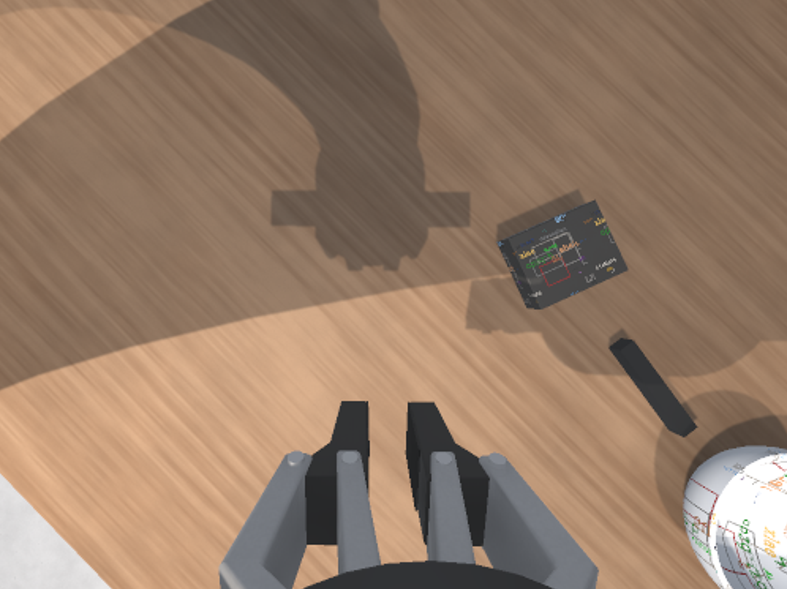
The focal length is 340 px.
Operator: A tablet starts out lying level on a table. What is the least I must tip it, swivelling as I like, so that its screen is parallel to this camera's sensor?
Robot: 6°.
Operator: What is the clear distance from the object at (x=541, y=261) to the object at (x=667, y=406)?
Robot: 5.0 centimetres.
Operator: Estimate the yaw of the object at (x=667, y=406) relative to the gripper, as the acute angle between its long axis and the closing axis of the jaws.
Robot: 54°.
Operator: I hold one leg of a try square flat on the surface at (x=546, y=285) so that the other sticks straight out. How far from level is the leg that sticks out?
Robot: 90°.
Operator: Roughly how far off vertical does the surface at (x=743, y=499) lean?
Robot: 90°.
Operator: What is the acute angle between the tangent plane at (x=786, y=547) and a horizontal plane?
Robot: 47°.
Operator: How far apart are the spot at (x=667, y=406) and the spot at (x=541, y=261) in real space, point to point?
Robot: 14.1 centimetres.
